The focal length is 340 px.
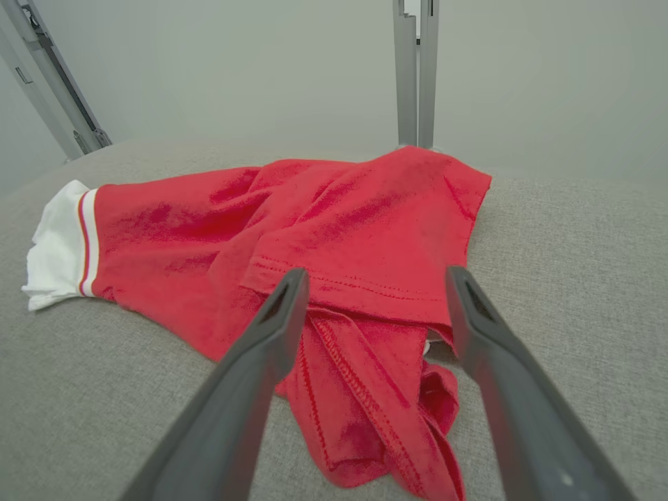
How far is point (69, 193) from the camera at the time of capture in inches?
11.97

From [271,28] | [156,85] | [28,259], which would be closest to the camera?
[28,259]

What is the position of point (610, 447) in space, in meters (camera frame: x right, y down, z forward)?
(0.127, 0.091, 0.144)

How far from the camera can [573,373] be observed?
0.171 meters

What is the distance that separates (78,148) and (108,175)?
898 millimetres

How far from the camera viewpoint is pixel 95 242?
0.284 meters

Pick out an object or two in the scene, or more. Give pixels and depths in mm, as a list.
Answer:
- bunched hem (378, 390): 141 mm

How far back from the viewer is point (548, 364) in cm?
17.8

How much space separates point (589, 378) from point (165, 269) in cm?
27.6

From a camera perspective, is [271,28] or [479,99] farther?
[271,28]

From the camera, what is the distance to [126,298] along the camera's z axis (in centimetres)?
25.6

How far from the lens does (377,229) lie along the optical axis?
20.7 cm

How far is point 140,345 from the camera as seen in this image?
0.777 ft

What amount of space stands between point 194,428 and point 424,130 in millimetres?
709

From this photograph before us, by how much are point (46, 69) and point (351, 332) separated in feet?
4.332

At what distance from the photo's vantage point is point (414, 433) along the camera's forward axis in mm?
132

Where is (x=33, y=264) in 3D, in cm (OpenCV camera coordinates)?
(-26.2, 1.2, 31.3)

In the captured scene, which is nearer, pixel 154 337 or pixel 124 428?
pixel 124 428
